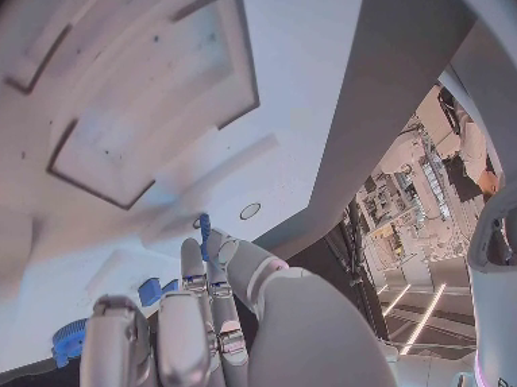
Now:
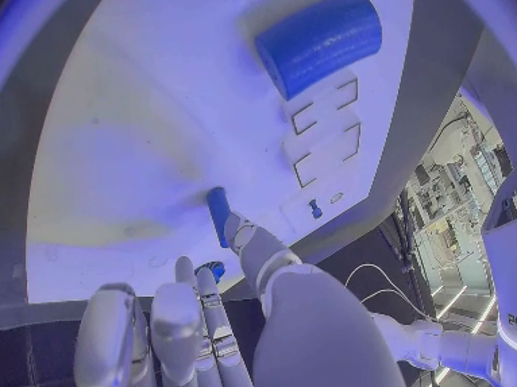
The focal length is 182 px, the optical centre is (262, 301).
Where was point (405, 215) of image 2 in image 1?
[354, 225]
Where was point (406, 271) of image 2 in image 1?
[355, 284]
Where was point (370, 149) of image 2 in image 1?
[309, 124]
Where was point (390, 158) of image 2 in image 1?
[344, 150]
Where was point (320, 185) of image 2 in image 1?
[212, 193]
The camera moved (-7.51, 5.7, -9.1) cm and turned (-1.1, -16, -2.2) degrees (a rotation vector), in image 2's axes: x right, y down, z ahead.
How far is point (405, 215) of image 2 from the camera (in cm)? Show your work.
In image 1: (354, 225)
Lens distortion: too large to triangulate
Estimated depth ≈ 56.7 cm
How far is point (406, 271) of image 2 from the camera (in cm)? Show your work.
In image 1: (355, 284)
Lens distortion: too large to triangulate
Estimated depth ≈ 63.8 cm
